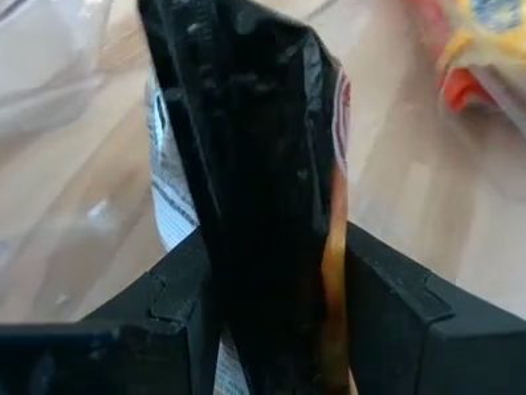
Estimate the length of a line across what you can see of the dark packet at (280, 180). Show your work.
Real span ≈ 2.9 cm
Opposite edges: (194, 204), (345, 162)
Span in pixels = √((345 - 194)² + (204 - 162)²) = 157 px
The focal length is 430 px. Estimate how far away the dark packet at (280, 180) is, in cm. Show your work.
Distance = focal length × real span / span in pixels = 430 × 2.9 / 157 = 7.9 cm
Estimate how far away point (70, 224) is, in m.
0.197
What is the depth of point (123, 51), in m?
0.246
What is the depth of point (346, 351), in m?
0.084
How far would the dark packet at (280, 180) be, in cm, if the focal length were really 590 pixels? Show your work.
Distance = focal length × real span / span in pixels = 590 × 2.9 / 157 = 10.9 cm
